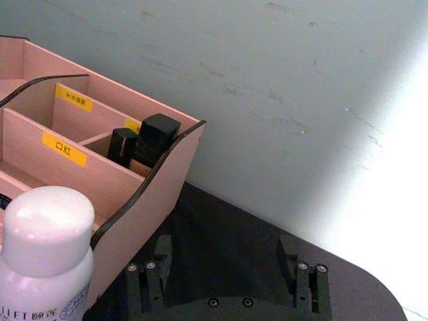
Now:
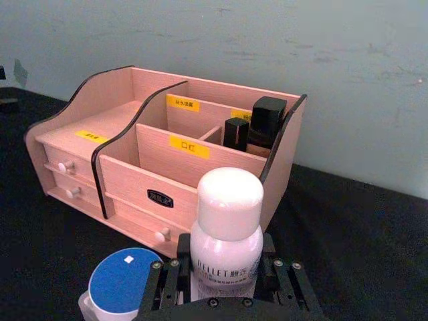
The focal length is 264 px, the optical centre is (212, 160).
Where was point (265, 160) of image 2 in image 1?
[142, 180]
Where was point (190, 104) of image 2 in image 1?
[83, 101]
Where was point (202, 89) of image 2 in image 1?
[104, 88]
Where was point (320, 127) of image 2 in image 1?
[219, 153]
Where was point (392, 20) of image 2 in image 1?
[290, 75]
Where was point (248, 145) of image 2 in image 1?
[132, 160]
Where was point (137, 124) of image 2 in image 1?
[5, 109]
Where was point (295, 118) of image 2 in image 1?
[186, 142]
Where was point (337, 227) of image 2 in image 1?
[211, 253]
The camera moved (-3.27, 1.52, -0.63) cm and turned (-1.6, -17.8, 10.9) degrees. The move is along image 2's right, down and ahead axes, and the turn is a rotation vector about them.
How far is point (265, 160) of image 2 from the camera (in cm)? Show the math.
Same point in image 1: (142, 180)
Lens distortion: small
Without the rotation = (142, 180) rotated by (1.6, 17.8, -10.9) degrees = (229, 177)
Disparity in x = 229 - 265 = -36 px
Pixels from centre = 229 - 212 = 17 px
Depth = (focal length * move right - pixels from centre * move ahead) / disparity = (264 * (-3.27) - 17 * (-0.63)) / (-36) = (-863.28 - (-10.71)) / (-36) = -852.57 / (-36) = 23.7 cm
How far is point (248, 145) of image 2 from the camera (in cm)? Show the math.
Same point in image 1: (132, 160)
Lens distortion: small
Without the rotation = (132, 160) rotated by (1.6, 17.8, -10.9) degrees = (217, 160)
Disparity in x = 217 - 248 = -31 px
Pixels from centre = 217 - 212 = 5 px
Depth = (focal length * move right - pixels from centre * move ahead) / disparity = (264 * (-3.27) - 5 * (-0.63)) / (-31) = (-863.28 - (-3.15)) / (-31) = -860.13 / (-31) = 27.7 cm
